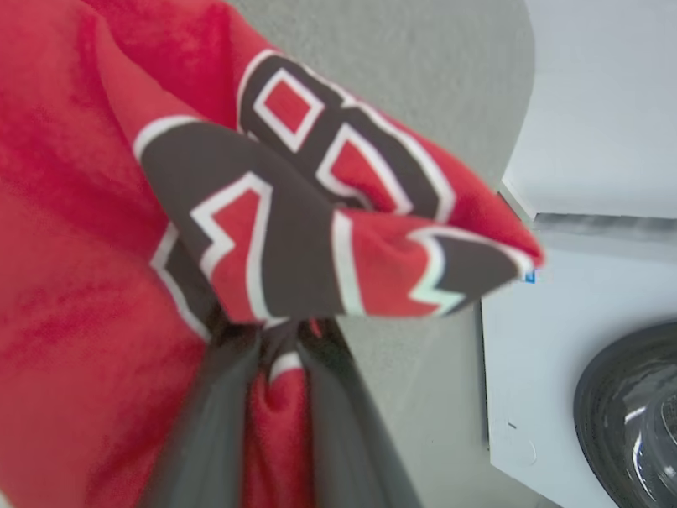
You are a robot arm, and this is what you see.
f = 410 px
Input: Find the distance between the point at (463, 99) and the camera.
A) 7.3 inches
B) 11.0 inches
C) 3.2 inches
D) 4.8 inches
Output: B
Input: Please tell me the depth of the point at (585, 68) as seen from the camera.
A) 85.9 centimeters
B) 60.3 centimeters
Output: B
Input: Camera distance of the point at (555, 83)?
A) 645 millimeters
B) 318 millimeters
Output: A
